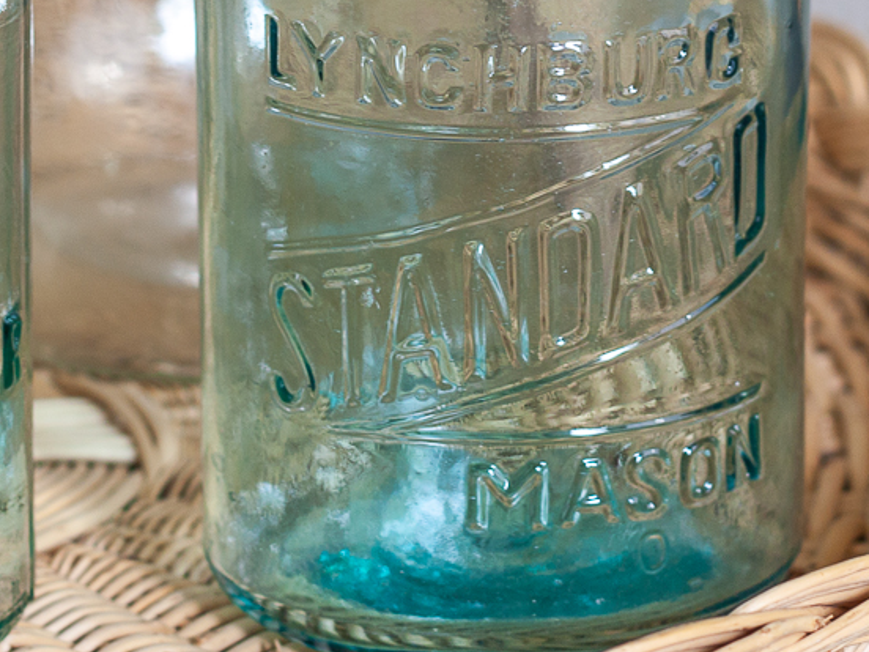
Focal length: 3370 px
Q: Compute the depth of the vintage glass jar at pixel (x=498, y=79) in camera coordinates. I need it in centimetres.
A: It's roughly 53.7 centimetres from the lens.
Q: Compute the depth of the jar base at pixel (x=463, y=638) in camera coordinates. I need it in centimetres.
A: It's roughly 54.3 centimetres from the lens.
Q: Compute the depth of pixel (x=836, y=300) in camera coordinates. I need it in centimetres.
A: It's roughly 69.3 centimetres from the lens.
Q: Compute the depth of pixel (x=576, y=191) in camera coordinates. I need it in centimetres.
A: It's roughly 53.8 centimetres from the lens.
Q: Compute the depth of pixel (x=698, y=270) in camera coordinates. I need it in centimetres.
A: It's roughly 54.9 centimetres from the lens.
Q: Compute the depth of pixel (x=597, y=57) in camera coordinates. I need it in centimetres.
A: It's roughly 53.5 centimetres from the lens.
